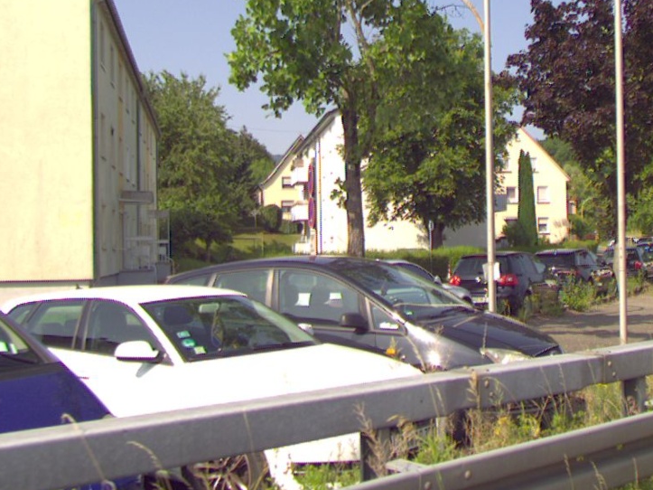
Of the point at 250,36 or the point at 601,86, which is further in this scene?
the point at 601,86

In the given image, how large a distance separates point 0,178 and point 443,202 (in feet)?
83.8

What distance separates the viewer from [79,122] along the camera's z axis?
23.7 m

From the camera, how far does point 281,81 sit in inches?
461

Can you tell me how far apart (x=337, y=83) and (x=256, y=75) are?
1.09m

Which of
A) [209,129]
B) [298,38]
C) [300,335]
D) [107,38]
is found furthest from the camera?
[209,129]

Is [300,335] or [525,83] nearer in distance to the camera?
[300,335]

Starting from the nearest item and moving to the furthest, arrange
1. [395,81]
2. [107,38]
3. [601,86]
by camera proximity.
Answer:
1. [395,81]
2. [601,86]
3. [107,38]

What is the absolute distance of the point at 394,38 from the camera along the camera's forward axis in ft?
39.2

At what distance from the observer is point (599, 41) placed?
2903 cm

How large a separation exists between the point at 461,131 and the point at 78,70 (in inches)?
940

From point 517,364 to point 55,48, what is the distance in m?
19.5

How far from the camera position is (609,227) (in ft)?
93.5

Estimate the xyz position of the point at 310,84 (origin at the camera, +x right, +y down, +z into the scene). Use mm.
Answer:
(-204, -1956, 11358)

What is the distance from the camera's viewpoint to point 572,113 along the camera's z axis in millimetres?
26123

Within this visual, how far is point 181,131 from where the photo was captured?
2455 inches

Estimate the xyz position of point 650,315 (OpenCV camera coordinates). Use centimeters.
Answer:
(659, 139, 1829)

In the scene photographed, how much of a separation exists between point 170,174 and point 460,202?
25.8 meters

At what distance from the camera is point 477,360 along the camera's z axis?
23.7 feet

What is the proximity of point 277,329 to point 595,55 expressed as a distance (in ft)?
74.5

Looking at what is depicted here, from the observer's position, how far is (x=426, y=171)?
1716 inches

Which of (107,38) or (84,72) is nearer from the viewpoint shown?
(84,72)

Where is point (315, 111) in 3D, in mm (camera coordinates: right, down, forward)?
(-135, -1610, 11235)
